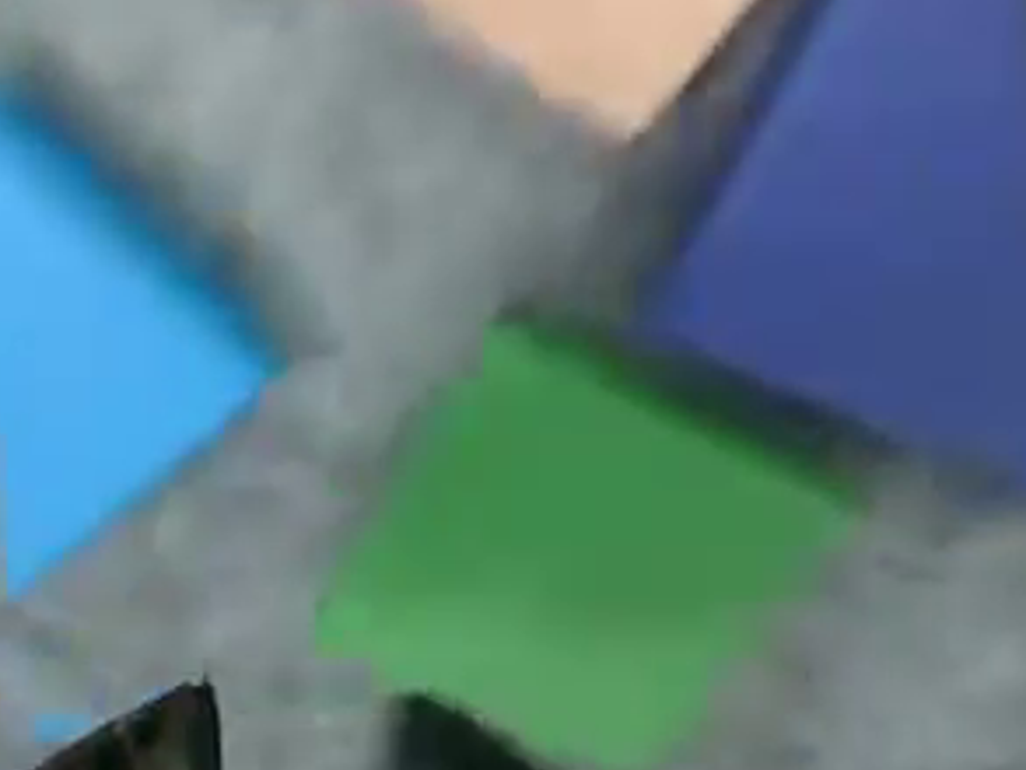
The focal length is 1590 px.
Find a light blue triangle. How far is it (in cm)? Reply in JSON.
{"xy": [89, 334], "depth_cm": 13.0}
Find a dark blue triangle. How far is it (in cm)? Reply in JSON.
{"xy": [912, 208], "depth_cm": 12.5}
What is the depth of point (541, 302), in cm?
13.7
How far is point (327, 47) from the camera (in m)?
0.126
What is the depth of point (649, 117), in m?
0.122
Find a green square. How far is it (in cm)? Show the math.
Location: (579, 544)
Edge pixels: (401, 451), (757, 640)
Span in pixels = √((757 − 401)² + (640 − 451)²) = 403 px
True span ≈ 3.7 cm
Distance = focal length × true span ÷ span in pixels = 1590 × 3.7 ÷ 403 = 14.6 cm
